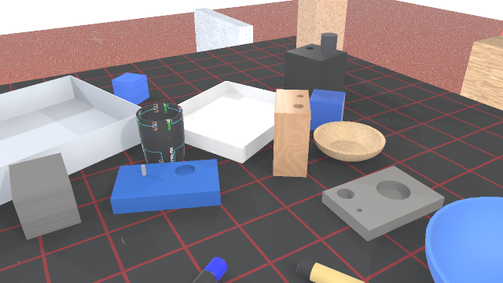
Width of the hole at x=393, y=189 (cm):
3.3
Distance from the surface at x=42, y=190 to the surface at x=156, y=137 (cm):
13.0
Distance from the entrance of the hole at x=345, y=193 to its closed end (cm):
0.9
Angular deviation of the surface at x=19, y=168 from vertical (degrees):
90
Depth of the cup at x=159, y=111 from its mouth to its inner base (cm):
5.5
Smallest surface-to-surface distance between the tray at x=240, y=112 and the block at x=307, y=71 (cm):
1.3
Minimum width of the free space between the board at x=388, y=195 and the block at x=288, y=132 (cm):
4.3
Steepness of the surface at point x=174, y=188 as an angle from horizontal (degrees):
0
